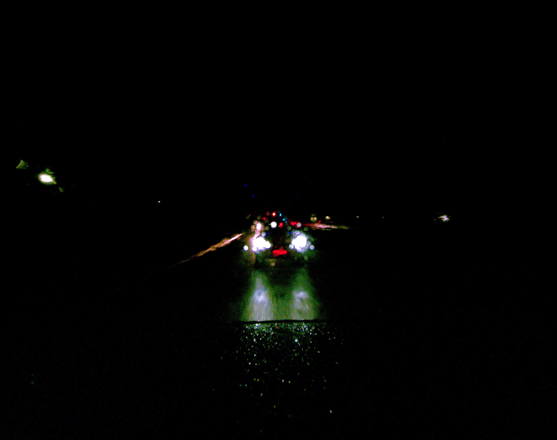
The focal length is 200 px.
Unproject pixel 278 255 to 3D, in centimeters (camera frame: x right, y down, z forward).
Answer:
(-3, 114, 673)

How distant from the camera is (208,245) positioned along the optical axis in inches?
514

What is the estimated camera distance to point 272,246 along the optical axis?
22.3ft

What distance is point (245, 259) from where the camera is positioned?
8.93 metres

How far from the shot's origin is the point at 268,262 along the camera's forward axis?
6.75 metres

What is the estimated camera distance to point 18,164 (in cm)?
2624

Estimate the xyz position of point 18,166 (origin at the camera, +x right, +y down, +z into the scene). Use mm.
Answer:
(-35433, -7533, 26560)

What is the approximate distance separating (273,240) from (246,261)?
2.01 metres

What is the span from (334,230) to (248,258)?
20609 mm

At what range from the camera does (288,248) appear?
24.5ft

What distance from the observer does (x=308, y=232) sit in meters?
24.5

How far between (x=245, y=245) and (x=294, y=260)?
21.6 ft

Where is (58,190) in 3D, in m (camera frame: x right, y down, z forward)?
(-48.00, -6.90, 42.55)

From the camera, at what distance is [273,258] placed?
678 cm

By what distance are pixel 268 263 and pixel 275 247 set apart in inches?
26.8

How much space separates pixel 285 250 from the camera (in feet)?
22.9
